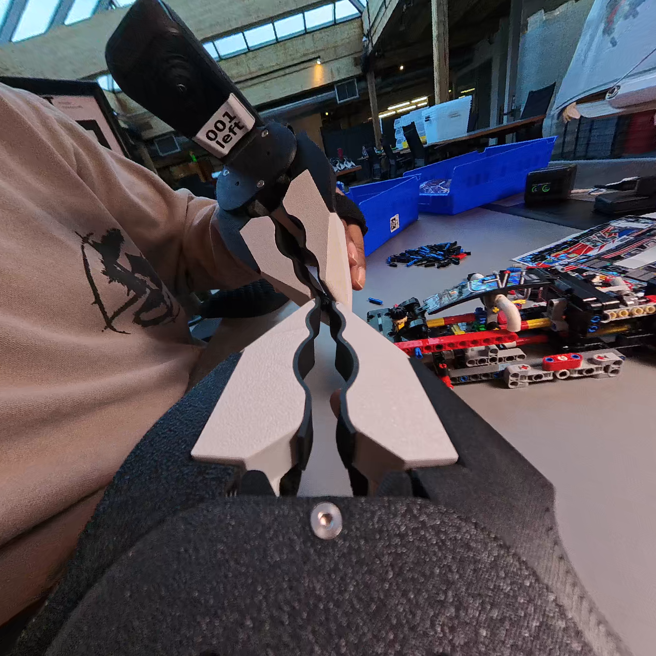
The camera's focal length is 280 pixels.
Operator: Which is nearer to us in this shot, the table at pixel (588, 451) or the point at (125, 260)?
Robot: That would be the table at pixel (588, 451).
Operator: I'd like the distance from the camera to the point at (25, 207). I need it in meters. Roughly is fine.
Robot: Close to 0.23m.
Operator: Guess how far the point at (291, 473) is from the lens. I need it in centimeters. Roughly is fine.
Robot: It's about 19cm away.
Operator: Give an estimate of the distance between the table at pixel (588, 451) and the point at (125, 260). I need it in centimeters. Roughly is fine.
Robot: About 42cm, straight-line.
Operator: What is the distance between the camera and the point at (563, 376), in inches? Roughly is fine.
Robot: It's about 8in away.
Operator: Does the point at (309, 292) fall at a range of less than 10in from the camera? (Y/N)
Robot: Y
